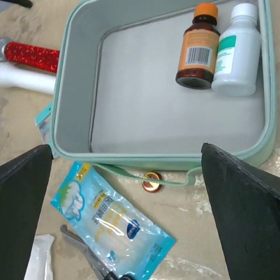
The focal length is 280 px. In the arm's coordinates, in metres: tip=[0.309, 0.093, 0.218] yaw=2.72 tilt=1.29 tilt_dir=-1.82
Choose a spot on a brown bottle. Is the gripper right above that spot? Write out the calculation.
Brown bottle: pixel (198, 47)
Spot straight below the gripper: (217, 186)
Offset right in the picture ≈ 0.009 m, after correcting for the viewing angle (in raw pixels, the point is left of the landing spot)
Offset up in the picture ≈ 0.150 m
Picture right, in the arm's axes = (cos(yaw), sin(yaw)) = (cos(2.72), sin(2.72)) = (-0.912, 0.409)
Picture up, in the arm's axes = (-sin(yaw), cos(yaw)) = (-0.409, -0.912)
Move = offset right × picture right + offset up × picture up = 0.009 × (-0.912, 0.409) + 0.150 × (-0.409, -0.912) = (-0.070, -0.133) m
Target = tip + move = (0.309, 0.093) + (-0.070, -0.133) = (0.239, -0.040) m
Distance to move = √((-0.070)² + (-0.133)²) = 0.150 m
Lined up (within 0.02 m)? 0.150 ≥ 0.02, so no
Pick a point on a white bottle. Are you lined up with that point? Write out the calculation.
White bottle: pixel (238, 50)
Spot straight below the gripper: (217, 186)
Offset right in the picture ≈ 0.050 m
Offset up in the picture ≈ 0.131 m
Picture right, in the arm's axes = (cos(yaw), sin(yaw)) = (cos(2.72), sin(2.72)) = (-0.912, 0.409)
Picture up, in the arm's axes = (-sin(yaw), cos(yaw)) = (-0.409, -0.912)
Move = offset right × picture right + offset up × picture up = 0.050 × (-0.912, 0.409) + 0.131 × (-0.409, -0.912) = (-0.099, -0.099) m
Target = tip + move = (0.309, 0.093) + (-0.099, -0.099) = (0.210, -0.006) m
Distance to move = √((-0.099)² + (-0.099)²) = 0.140 m
Lined up (within 0.02 m)? 0.140 ≥ 0.02, so no
